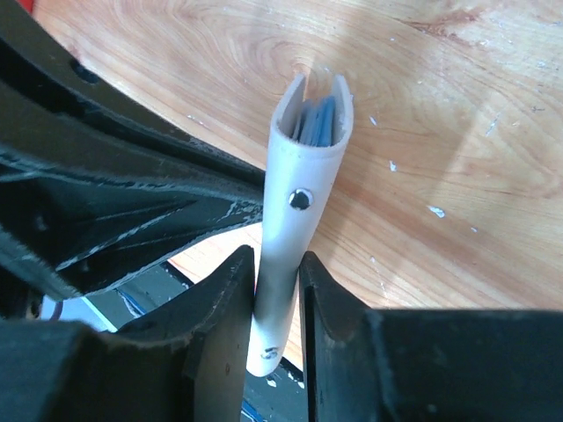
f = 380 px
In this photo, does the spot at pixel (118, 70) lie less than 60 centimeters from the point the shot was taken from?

yes

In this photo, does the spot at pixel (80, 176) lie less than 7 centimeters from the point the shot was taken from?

no

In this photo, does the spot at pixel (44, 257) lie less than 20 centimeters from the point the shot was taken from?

yes

